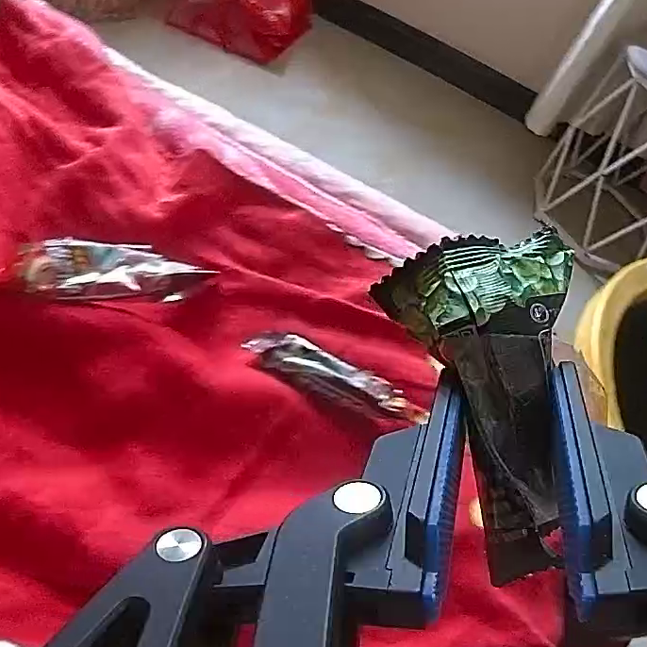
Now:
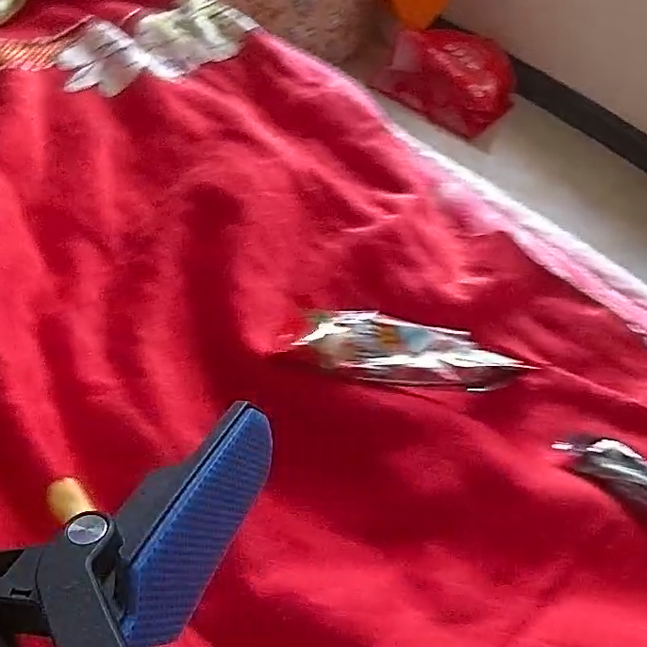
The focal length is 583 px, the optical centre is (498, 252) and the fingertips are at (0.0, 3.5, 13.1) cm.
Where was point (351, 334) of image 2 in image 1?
[49, 259]
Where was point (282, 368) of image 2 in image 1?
out of view
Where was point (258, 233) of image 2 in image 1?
out of view
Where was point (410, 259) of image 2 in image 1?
[112, 186]
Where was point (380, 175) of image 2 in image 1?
[95, 113]
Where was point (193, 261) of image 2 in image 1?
out of view
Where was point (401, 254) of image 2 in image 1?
[103, 182]
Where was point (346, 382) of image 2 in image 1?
[48, 303]
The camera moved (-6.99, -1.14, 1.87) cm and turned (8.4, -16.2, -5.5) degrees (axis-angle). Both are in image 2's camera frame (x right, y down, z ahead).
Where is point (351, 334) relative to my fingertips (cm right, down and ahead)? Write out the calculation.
Same point in image 1: (49, 259)
Lens distortion: too large to triangulate
Estimated depth: about 20.4 cm
Right of the camera: about -5.3 cm
Down from the camera: about 2.9 cm
Offset = (right, down, depth) - fingertips = (-5.3, 2.9, 20.4) - (0.0, 3.5, 13.1) = (-5.3, -0.6, 7.3) cm
Is that point where the fingertips would close? no
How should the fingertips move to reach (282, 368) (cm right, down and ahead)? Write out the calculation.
Same point in image 1: out of view, so can't triangulate
Estimated depth: about 19.5 cm
Right of the camera: about -7.7 cm
Down from the camera: about 4.1 cm
Offset = (right, down, depth) - fingertips = (-7.7, 4.1, 19.5) - (0.0, 3.5, 13.1) = (-7.7, 0.6, 6.4) cm
Is that point where the fingertips would close? no
